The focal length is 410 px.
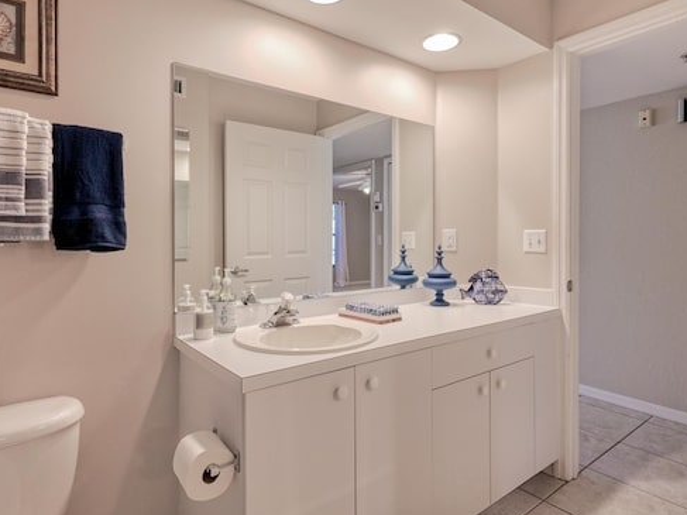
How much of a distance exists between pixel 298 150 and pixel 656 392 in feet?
9.37

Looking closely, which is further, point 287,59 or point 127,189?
point 287,59

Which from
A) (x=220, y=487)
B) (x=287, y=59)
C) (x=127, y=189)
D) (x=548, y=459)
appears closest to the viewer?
(x=220, y=487)

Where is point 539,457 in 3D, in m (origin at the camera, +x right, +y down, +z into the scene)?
(0.89, 0.91, 1.94)

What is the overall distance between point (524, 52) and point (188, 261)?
189cm

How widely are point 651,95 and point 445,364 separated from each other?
8.31 feet

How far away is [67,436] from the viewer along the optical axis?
3.61 ft

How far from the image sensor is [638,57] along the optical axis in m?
2.22

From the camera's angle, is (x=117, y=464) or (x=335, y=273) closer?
(x=117, y=464)

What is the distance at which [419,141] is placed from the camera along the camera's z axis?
2251 millimetres

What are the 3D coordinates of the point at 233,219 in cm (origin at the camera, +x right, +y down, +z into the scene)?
(-44, -15, 161)

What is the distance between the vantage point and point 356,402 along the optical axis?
49.5 inches

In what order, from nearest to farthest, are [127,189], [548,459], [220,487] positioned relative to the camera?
[220,487] → [127,189] → [548,459]

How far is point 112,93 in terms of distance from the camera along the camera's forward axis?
129 cm

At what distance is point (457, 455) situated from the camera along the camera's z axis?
1.55 meters

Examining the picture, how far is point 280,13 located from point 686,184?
267 centimetres

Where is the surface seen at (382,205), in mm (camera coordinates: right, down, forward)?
(202, -273, 2137)

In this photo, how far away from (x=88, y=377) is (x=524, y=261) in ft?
6.54

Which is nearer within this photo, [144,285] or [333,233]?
[144,285]

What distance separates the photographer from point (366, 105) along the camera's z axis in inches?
77.6

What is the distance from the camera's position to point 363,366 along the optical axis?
1271 mm

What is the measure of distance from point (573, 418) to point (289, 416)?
1.64m

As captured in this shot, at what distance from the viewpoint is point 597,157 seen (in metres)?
3.03
